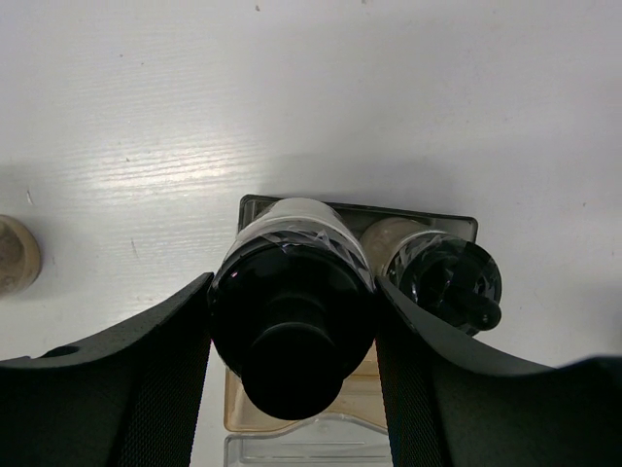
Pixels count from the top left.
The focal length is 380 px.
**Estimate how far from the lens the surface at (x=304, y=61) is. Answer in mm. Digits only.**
284

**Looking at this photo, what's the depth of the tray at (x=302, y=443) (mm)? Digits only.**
336

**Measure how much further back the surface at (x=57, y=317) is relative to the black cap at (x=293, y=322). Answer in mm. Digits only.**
202

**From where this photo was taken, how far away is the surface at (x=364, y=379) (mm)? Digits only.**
327

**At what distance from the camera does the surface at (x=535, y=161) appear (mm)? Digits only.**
310

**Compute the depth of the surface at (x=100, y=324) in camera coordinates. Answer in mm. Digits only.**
307

